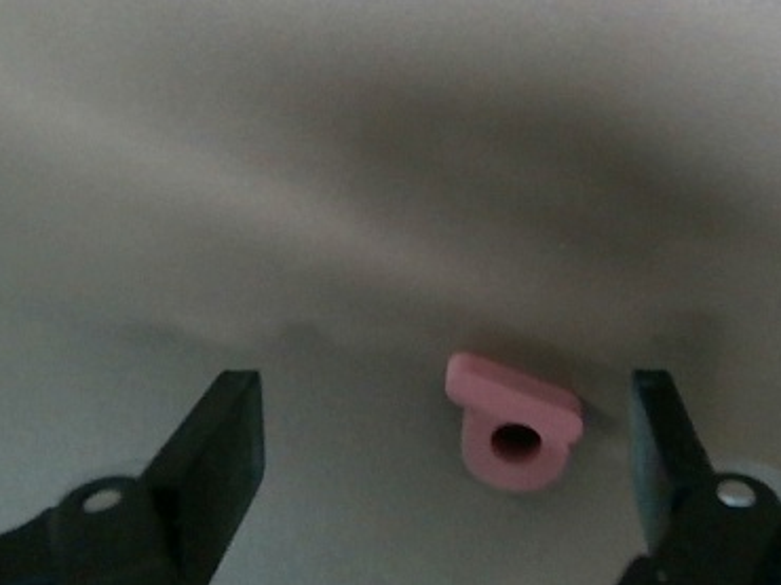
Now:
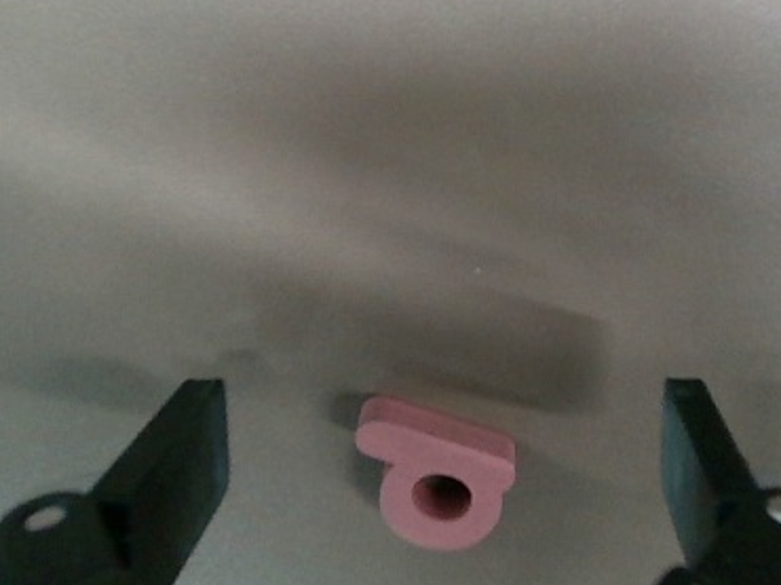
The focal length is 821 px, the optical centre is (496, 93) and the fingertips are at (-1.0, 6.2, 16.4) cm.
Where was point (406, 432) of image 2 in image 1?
[484, 383]
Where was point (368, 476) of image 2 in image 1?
[453, 420]
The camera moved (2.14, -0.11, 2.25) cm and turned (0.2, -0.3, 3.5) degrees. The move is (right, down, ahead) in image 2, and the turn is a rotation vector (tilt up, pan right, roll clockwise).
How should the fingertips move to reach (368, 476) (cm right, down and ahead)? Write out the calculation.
Match in image 1: (453, 420)
Lens distortion: small
Without the rotation = (453, 420) rotated by (-0.2, 0.3, -3.5) degrees = (477, 425)
Shift in x = 477 - 368 = 109 px
Pixels from centre = 477 - 496 = -19 px
Depth = (focal length * move right - pixels from centre * move ahead) / shift = (821 * 2.14 - (-19) * 2.25) / 109 = (1756.94 - (-42.75)) / 109 = 1799.69 / 109 = 16.5 cm
Right of the camera = (x - centre x) * depth / focal length = (368 - 496) * 16.5 / 821 = -2.6 cm
Down from the camera = (y - centre y) * depth / focal length = (476 - 93) * 16.5 / 821 = 7.7 cm
From the fingertips = (right, down, depth) - fingertips = (-2.6, 7.7, 16.5) - (-1.0, 6.2, 16.4) = (-1.6, 1.5, 0.1) cm
If I closed now, would that point be between the fingertips? maybe
